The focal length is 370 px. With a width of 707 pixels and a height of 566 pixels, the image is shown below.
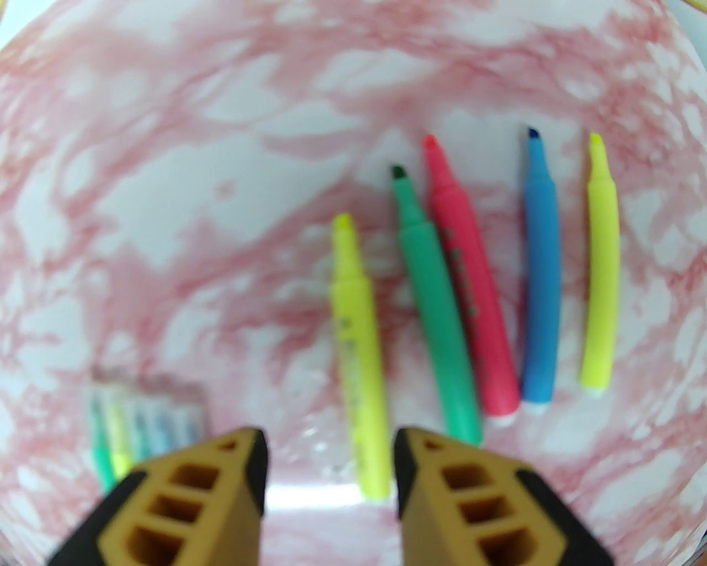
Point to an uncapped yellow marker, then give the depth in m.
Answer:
(355,353), 0.133 m

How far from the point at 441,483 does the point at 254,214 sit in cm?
12.6

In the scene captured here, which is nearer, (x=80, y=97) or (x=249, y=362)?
(x=249, y=362)

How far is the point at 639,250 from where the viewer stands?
0.13 metres

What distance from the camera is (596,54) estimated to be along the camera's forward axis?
13.8 centimetres

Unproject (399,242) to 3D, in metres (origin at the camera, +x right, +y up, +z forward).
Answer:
(0.026, 0.010, 0.140)

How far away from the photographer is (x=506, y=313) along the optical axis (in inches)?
5.52

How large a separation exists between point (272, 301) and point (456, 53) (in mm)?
145

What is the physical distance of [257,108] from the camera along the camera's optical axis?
157mm

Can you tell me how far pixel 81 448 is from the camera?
0.531 ft

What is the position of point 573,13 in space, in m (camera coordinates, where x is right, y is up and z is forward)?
(0.149, 0.156, 0.140)

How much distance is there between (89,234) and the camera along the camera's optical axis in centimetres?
16.6

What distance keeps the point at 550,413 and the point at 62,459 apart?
28.6 cm

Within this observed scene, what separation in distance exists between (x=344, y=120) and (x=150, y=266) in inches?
4.38

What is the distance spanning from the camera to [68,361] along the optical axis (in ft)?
0.54

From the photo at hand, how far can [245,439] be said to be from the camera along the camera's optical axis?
0.261ft

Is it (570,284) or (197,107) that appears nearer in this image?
(570,284)
